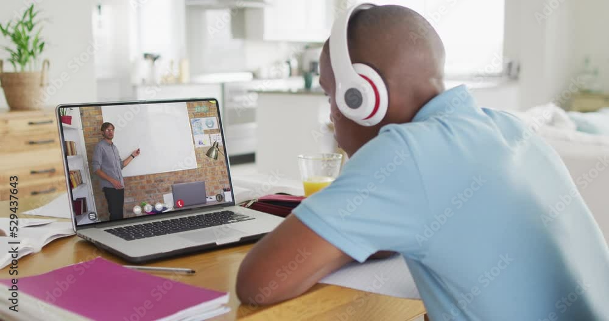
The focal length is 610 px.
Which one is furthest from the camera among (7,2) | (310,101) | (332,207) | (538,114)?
(310,101)

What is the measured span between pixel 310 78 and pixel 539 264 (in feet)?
14.9

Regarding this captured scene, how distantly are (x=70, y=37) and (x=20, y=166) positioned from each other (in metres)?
1.18

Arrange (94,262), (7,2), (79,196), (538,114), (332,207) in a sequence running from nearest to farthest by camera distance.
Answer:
(332,207), (94,262), (79,196), (538,114), (7,2)

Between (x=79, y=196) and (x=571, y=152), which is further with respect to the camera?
(x=571, y=152)

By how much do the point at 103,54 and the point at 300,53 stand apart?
2942 mm

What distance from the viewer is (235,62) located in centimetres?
679

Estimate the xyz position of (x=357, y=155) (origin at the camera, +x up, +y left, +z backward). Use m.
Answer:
(0.01, -0.07, -0.81)

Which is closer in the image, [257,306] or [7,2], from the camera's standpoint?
[257,306]

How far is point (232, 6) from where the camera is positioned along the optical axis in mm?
6680

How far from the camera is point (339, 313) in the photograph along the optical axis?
3.00 feet

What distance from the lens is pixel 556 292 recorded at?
0.88 meters

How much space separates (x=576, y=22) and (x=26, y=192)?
5.26 metres

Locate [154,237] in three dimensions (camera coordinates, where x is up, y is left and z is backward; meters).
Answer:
(-0.14, 0.27, -1.09)

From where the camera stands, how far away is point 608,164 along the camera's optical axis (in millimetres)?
2453

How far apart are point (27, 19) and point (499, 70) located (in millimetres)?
4396

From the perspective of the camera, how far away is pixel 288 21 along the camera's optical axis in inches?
283

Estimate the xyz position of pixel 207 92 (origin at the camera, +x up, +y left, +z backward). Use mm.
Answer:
(710, 1004, -6301)

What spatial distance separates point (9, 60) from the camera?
3.65 m

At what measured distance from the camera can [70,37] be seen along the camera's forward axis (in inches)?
165

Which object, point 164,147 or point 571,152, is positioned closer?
point 164,147

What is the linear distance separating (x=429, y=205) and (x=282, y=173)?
4279 millimetres

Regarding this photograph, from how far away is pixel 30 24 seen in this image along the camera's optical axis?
147 inches
